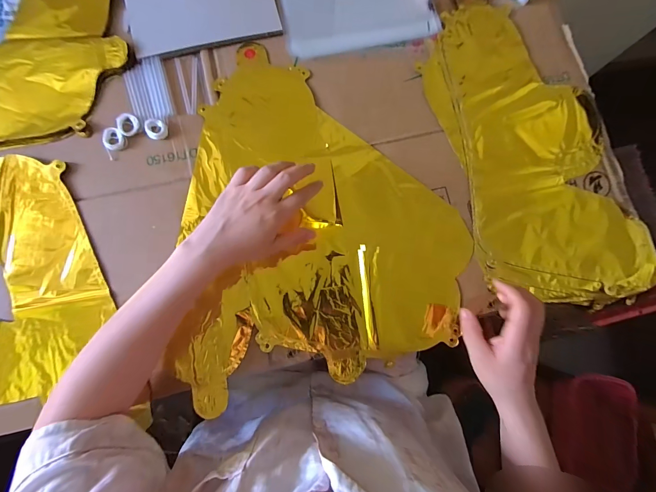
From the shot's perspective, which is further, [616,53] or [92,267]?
[616,53]

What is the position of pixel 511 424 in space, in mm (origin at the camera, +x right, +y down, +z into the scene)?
(189, 185, 333)

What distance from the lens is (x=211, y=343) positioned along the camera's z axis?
391mm

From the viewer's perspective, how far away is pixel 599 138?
44.6 centimetres

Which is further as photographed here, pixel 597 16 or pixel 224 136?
pixel 597 16

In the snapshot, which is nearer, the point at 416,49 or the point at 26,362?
the point at 26,362

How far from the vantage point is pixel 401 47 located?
1.467 ft

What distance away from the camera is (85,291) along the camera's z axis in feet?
1.26

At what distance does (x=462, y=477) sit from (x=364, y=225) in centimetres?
37.7

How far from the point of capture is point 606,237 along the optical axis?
1.393 ft

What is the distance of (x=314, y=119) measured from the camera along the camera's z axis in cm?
42.7

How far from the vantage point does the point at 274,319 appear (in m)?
0.40

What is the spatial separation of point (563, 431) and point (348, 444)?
0.64m

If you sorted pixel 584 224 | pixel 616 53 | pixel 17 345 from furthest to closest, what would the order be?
pixel 616 53 → pixel 584 224 → pixel 17 345

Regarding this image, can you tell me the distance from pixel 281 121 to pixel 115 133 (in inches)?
8.26

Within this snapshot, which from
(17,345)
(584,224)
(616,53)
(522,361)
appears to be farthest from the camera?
(616,53)

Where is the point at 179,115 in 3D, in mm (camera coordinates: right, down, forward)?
(-192, -169, 416)

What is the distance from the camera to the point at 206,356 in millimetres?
387

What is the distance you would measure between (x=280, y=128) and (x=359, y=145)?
10.8 centimetres

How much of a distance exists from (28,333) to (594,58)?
1.71 metres

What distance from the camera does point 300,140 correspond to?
0.42 meters

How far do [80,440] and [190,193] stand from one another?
0.879 feet

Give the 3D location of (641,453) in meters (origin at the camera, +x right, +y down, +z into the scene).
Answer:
(0.662, 0.438, 0.680)
